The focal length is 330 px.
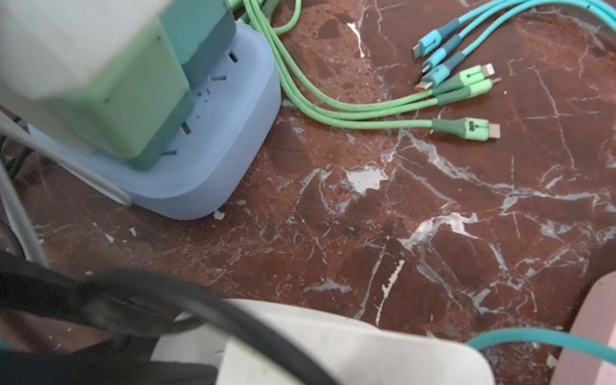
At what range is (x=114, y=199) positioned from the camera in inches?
7.05

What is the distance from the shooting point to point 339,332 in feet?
0.224

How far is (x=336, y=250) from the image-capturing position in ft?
0.538

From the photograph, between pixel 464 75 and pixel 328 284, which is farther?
pixel 464 75

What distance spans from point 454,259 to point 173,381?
12.8cm

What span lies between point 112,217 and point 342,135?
125 millimetres

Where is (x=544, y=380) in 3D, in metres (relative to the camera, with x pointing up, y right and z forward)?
(-0.078, 0.105, 0.133)

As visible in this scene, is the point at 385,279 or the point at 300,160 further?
the point at 300,160

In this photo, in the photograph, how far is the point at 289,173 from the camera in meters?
0.183

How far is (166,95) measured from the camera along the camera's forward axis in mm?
142

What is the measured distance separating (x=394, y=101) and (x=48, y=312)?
6.80 inches

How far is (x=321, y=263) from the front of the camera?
162 millimetres

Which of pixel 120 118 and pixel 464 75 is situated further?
pixel 464 75

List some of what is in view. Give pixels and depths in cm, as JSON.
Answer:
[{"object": "blue socket", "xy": [228, 137], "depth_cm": 15.9}]

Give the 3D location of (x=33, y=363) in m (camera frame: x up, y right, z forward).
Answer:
(-0.030, -0.051, 0.066)

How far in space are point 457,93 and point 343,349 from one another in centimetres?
16.6

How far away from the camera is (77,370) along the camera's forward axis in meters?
0.071

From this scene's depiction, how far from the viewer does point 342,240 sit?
16.6cm
